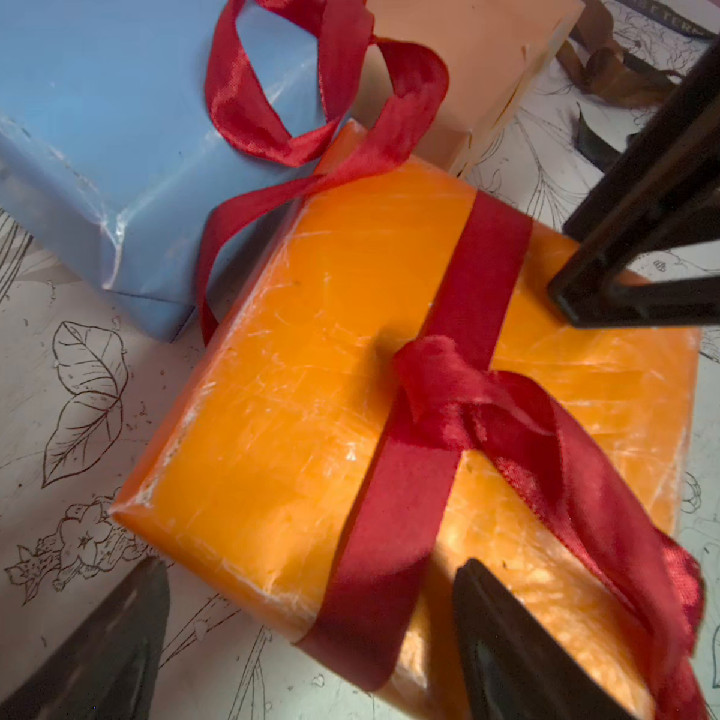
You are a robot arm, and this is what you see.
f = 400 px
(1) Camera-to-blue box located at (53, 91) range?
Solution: Depth: 4.9 inches.
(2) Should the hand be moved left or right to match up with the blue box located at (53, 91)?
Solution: Left.
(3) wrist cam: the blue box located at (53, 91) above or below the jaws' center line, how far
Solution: Estimate: 3.9 inches up.
